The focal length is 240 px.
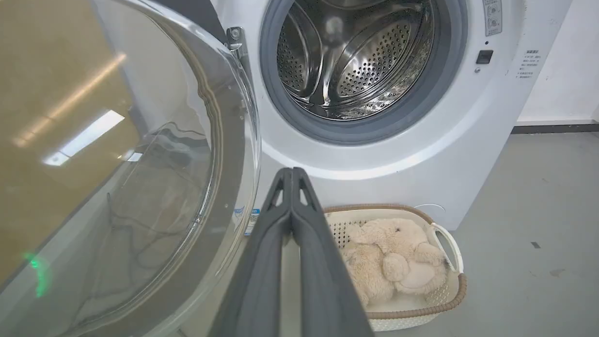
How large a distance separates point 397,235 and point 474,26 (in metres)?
0.405

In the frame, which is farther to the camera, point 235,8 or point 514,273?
point 514,273

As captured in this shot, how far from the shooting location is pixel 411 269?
0.483 metres

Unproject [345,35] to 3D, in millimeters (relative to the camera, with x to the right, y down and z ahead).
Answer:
(139, -404, 705)

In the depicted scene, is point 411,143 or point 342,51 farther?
point 342,51

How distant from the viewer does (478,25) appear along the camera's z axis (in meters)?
0.354

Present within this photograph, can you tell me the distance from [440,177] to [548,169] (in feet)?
2.288

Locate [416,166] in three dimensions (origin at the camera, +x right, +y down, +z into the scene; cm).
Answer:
(24.8, -0.5, 50.8)

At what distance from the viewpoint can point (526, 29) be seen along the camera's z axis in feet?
1.106

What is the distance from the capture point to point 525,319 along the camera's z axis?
0.496 m

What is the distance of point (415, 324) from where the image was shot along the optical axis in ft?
1.547

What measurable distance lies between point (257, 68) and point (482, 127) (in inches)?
17.17

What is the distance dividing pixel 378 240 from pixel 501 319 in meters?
0.316

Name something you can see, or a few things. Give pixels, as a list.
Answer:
- door [109, 162]

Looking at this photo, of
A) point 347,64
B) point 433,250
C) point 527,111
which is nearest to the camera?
point 433,250

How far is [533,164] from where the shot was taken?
34.73 inches

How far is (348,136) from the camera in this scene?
0.491 metres

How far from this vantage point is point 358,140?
0.494 meters
